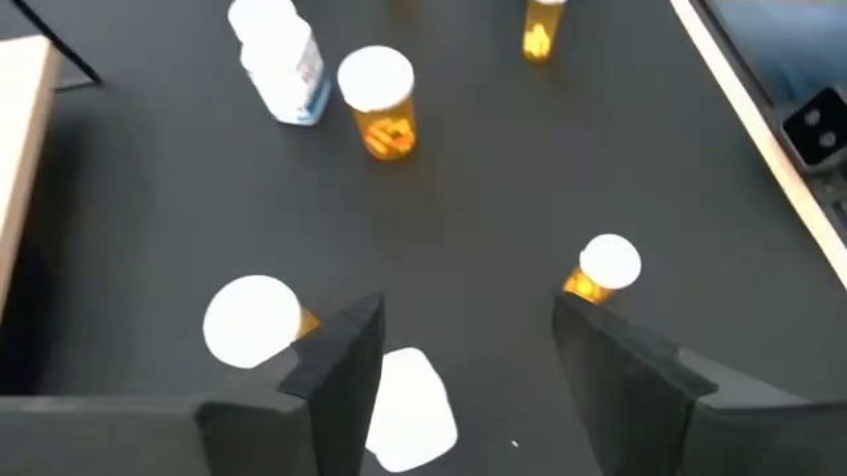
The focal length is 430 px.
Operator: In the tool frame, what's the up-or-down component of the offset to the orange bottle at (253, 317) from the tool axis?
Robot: In the wrist view, the vertical jog that puts the tool tip in line with the orange bottle at (253, 317) is 2.0 inches down.
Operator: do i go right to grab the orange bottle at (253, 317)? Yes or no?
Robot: No.
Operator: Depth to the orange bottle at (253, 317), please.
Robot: From the viewpoint of this photo, the orange bottle at (253, 317) is 8.2 inches away.
